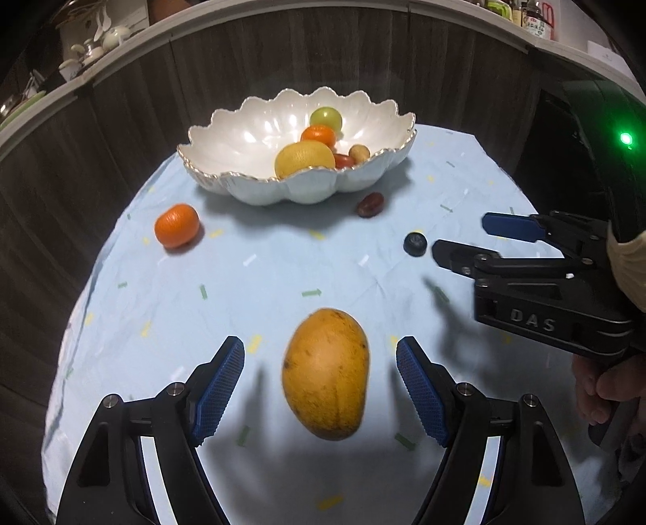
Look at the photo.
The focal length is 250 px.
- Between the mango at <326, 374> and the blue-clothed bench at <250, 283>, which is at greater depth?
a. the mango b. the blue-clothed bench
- b. the blue-clothed bench
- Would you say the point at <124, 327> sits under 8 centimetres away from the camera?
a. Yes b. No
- b. No
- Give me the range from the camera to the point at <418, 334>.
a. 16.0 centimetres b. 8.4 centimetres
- a. 16.0 centimetres
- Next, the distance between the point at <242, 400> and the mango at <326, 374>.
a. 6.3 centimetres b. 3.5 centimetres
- a. 6.3 centimetres
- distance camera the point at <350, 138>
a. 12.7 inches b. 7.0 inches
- a. 12.7 inches
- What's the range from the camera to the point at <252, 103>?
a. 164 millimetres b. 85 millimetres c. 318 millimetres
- c. 318 millimetres
